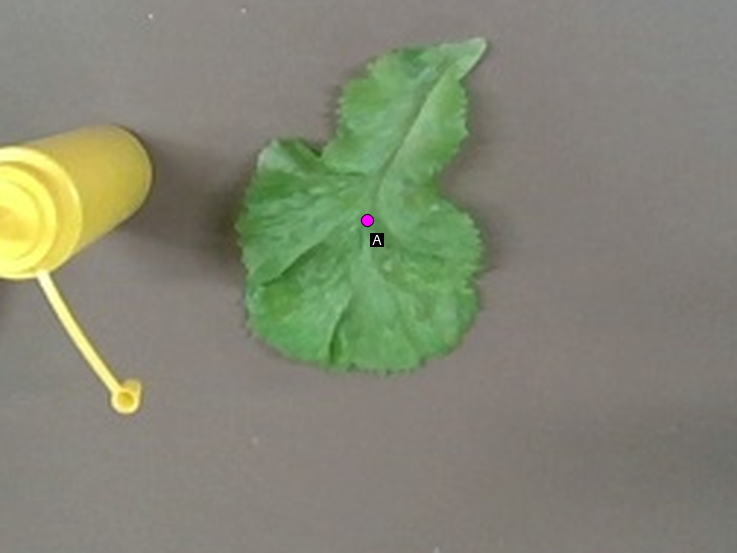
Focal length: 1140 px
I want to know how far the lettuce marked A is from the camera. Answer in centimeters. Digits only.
53.0

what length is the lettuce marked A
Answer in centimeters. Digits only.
14.2

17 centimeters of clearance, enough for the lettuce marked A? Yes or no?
yes

